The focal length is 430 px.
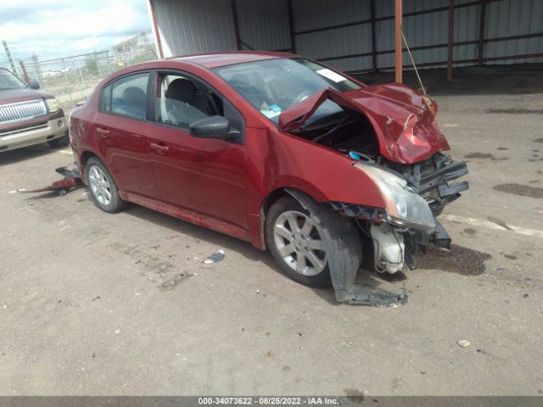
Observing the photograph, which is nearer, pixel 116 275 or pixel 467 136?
pixel 116 275

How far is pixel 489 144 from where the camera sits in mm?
6699

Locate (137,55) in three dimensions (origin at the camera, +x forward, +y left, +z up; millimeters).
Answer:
(17000, 5267, 5799)

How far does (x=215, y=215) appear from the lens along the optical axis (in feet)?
12.7

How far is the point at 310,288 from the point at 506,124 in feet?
20.4

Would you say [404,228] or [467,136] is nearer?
[404,228]

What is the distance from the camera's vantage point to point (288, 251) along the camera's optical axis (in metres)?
3.40

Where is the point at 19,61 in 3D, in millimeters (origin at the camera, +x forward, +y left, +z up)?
(16672, 9696, 5459)

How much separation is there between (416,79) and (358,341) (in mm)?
13001

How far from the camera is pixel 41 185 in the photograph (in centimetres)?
700

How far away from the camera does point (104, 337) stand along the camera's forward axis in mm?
3045

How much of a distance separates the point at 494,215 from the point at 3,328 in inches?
173

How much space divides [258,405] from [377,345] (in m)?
0.83

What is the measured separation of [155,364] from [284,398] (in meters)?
0.88

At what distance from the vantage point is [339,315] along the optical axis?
2.99m

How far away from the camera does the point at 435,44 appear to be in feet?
49.8

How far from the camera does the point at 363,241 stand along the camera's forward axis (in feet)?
10.6

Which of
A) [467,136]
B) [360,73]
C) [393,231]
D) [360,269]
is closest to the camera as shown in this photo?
[393,231]

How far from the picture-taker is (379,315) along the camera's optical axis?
2.95 meters

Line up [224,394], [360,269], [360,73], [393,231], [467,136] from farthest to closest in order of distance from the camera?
[360,73], [467,136], [360,269], [393,231], [224,394]

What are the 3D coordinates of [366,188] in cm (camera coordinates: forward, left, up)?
(276, -60, 9)

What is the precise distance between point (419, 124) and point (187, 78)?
2.01 m
